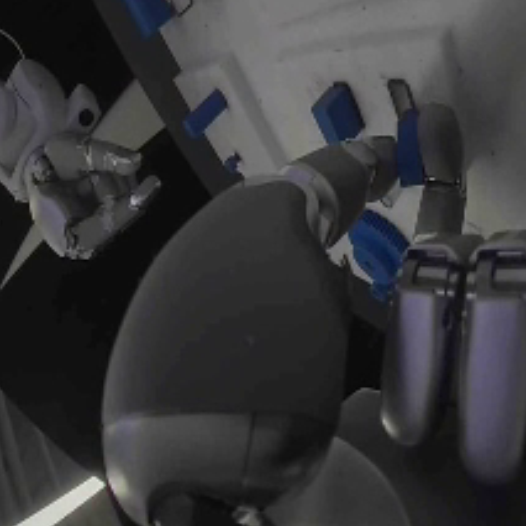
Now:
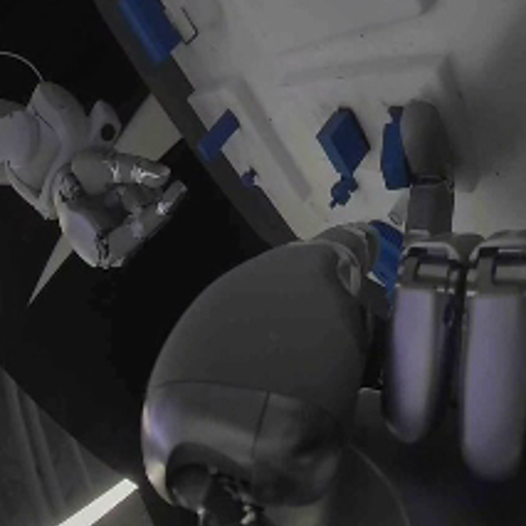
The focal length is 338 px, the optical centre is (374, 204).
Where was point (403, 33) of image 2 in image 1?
[407, 5]
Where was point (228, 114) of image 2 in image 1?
[216, 94]
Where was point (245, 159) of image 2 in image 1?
[230, 142]
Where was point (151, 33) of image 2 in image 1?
[142, 5]
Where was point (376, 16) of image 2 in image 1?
out of view
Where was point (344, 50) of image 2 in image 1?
[344, 23]
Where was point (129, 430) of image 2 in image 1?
[98, 425]
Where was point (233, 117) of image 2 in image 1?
[221, 96]
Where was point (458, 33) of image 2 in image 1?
[462, 6]
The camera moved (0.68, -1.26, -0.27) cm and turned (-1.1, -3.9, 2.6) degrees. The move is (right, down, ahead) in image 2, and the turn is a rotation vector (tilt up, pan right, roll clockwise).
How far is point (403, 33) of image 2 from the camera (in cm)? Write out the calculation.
Same point in image 1: (407, 5)
Lens distortion: too large to triangulate
Depth ≈ 12.3 cm
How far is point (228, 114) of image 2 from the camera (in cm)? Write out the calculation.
Same point in image 1: (216, 94)
Lens distortion: too large to triangulate
Depth ≈ 26.7 cm
